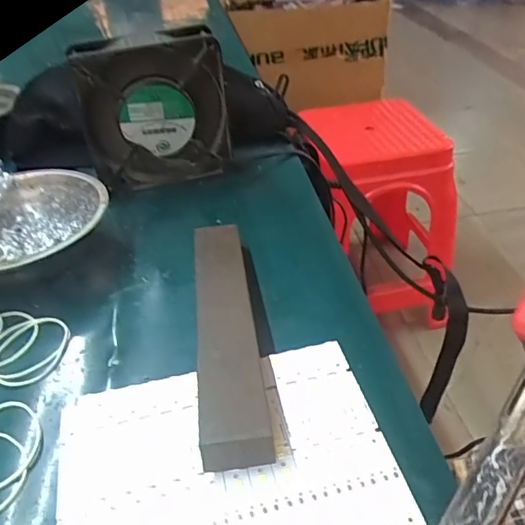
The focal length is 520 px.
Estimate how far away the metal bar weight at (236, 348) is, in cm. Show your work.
Opposite edges: (208, 227), (240, 468)
True size ≈ 14.0 cm
Size in the image = sqrt((240 - 208)^2 + (468 - 227)^2) = 243 px
Depth = focal length * true size / size in the image = 520 * 14.0 / 243 = 30.0 cm
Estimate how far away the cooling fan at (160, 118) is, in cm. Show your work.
Opposite edges: (139, 34), (167, 184)
True size ≈ 12.6 cm
Size in the image = sqrt((167 - 139)^2 + (184 - 34)^2) = 153 px
Depth = focal length * true size / size in the image = 520 * 12.6 / 153 = 42.8 cm
